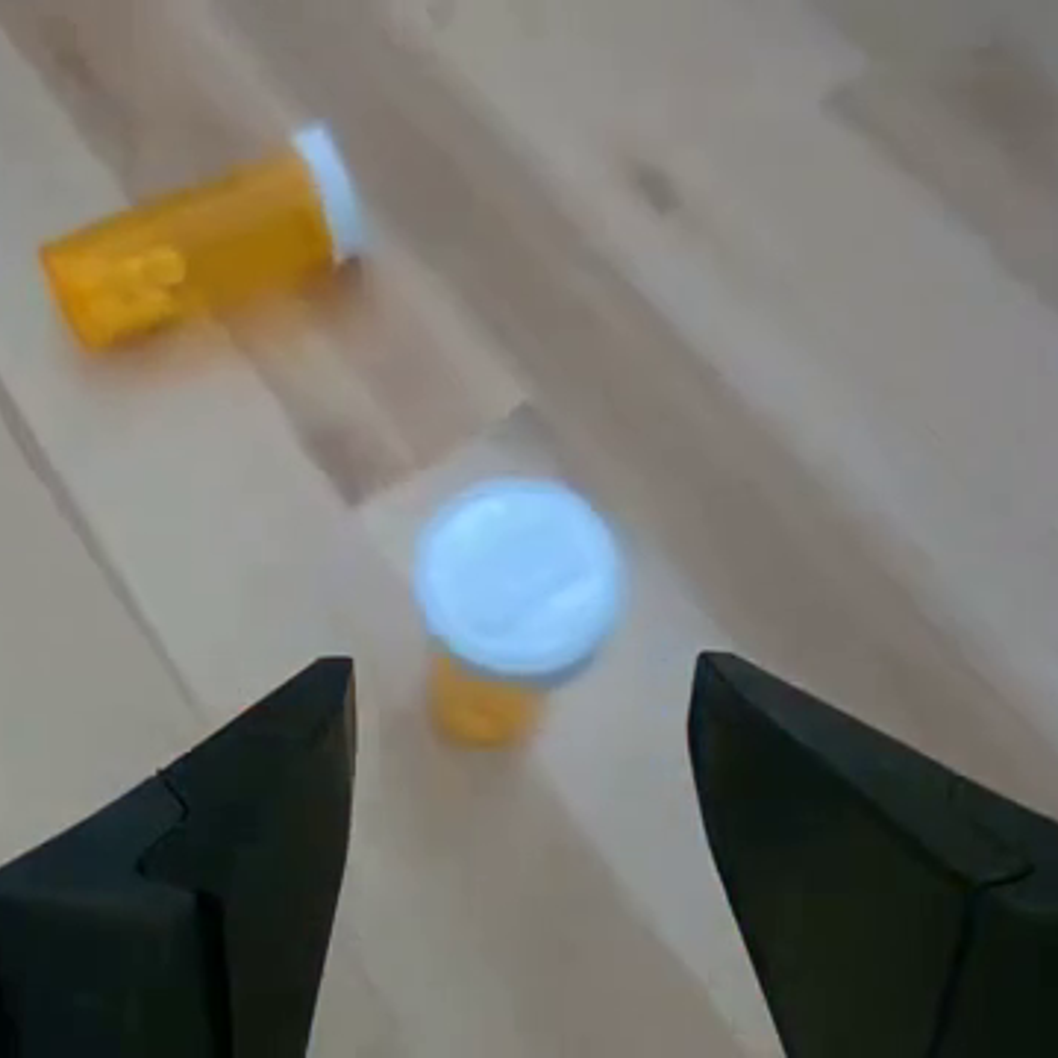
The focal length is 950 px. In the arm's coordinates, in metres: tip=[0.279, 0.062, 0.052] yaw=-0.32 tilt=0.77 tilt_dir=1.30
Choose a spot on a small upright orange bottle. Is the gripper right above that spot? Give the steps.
Small upright orange bottle: pixel (498, 636)
Going straight down, the gripper lands at: (522, 706)
Error right in the picture ≈ -0.002 m
Error up in the picture ≈ 0.007 m
Picture right, in the arm's axes = (cos(yaw), sin(yaw)) = (cos(-0.32), sin(-0.32)) = (0.949, -0.315)
Picture up, in the arm's axes = (-sin(yaw), cos(yaw)) = (0.315, 0.949)
Move = error right · picture right + error up · picture up = -0.002 · (0.949, -0.315) + 0.007 · (0.315, 0.949) = (0.000, 0.007) m
New position = tip + move = (0.279, 0.062) + (0.000, 0.007) = (0.279, 0.069) m
Length of the move = √(0.000² + 0.007²) = 0.007 m
Lined up (within 0.02 m)? 0.007 < 0.02, so yes
